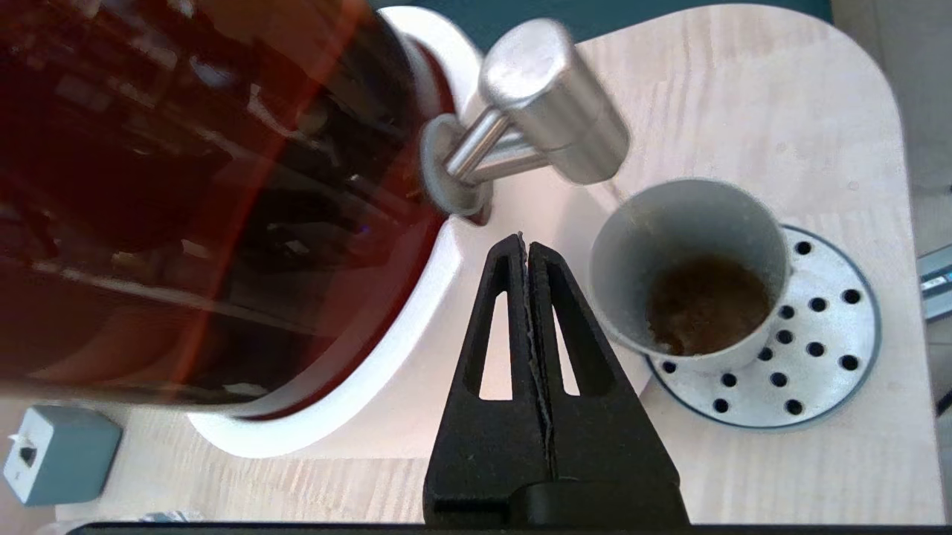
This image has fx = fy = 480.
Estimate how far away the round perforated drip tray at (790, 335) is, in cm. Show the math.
Actual size ~ 10.9 cm
Endpoints: (708, 416), (858, 271)
Size in pixels = sqrt((858 - 708)**2 + (416 - 271)**2) = 209 px
Depth = focal length * actual size / size in pixels = 480 * 10.9 / 209 = 25.0 cm
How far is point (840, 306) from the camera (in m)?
0.250
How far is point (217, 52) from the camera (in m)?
0.119
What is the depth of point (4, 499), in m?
0.839
